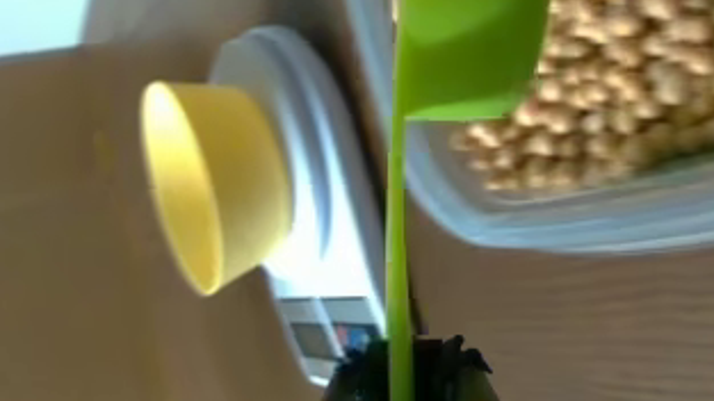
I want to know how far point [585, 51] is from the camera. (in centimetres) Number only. 17.4
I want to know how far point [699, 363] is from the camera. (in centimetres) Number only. 22.7
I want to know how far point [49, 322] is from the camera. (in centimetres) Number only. 110.7
